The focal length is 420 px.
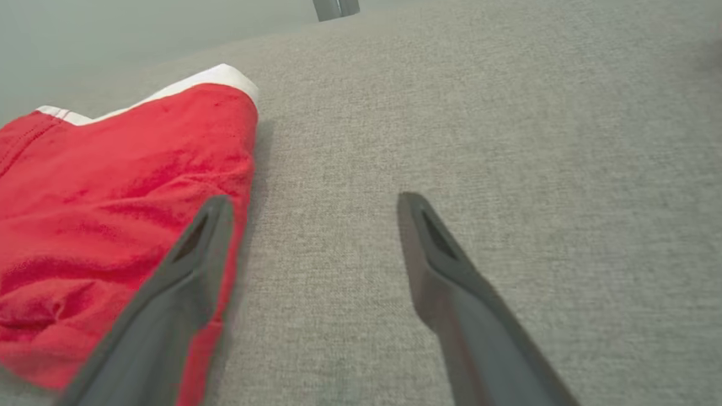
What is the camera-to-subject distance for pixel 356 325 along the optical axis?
15.9cm

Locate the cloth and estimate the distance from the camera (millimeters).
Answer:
(65,225), 148 millimeters

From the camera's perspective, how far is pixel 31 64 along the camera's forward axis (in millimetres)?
694

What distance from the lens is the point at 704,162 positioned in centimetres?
17.4

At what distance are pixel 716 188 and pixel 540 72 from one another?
0.09 m

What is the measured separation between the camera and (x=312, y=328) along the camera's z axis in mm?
162

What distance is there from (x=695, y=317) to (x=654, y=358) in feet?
0.07

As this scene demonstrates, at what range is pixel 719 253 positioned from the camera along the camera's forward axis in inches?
6.00

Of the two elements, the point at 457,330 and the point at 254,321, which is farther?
the point at 254,321

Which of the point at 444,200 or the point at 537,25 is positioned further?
the point at 537,25

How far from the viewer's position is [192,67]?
0.35 m

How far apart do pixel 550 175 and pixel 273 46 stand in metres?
0.24

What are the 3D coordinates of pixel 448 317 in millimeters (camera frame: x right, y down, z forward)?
(16, 22, 84)

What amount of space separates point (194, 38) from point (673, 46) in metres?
0.65

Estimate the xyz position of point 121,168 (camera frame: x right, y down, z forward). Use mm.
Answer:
(-106, -15, 172)

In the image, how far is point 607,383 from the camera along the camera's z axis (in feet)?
0.44

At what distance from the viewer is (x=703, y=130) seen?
184mm

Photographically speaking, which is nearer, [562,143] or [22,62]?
[562,143]
